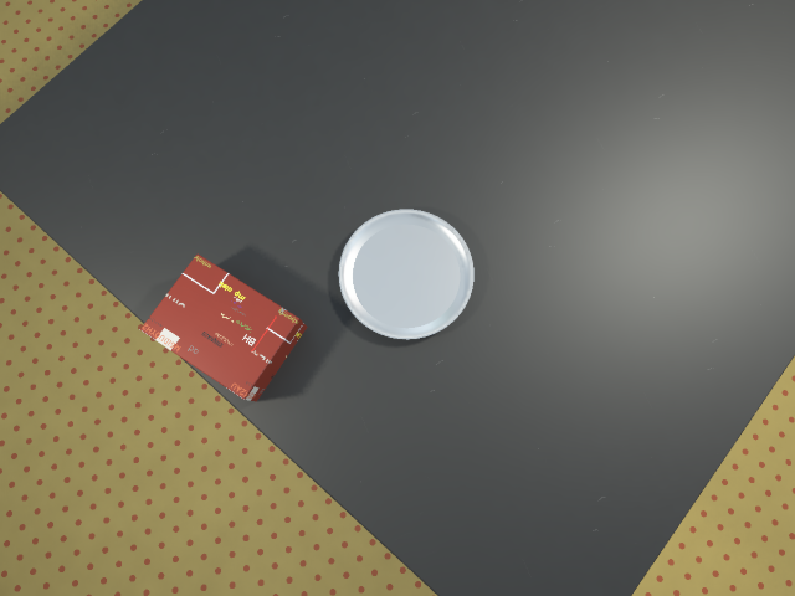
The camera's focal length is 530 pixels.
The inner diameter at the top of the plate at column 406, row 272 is 15.5 centimetres.
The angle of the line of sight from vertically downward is 13 degrees.
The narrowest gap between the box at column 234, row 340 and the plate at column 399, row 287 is 5.2 centimetres.
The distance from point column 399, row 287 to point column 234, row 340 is 19.6 centimetres.
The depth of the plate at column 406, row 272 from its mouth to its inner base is 1.2 centimetres.
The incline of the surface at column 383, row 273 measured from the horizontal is 0 degrees.
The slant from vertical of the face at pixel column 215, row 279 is 90 degrees.
